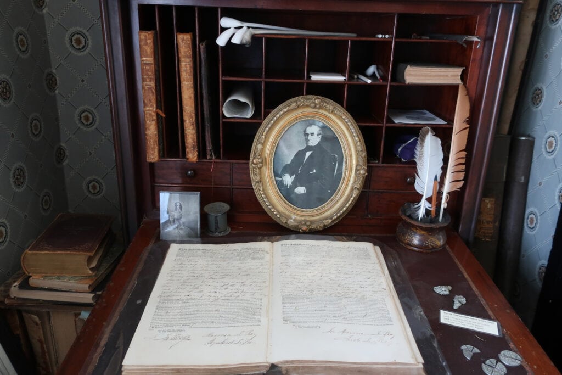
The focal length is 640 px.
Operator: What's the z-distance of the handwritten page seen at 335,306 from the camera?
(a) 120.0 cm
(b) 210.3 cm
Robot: (a) 120.0 cm
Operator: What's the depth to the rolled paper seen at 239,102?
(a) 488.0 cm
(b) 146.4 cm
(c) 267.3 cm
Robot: (b) 146.4 cm
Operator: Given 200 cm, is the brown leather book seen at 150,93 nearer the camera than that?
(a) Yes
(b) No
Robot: (a) Yes
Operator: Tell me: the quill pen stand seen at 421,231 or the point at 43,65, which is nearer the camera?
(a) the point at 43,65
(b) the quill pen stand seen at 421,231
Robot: (b) the quill pen stand seen at 421,231
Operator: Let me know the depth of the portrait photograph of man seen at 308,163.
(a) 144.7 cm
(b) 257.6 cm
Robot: (a) 144.7 cm
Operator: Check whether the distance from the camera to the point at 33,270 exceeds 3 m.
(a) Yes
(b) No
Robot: (b) No
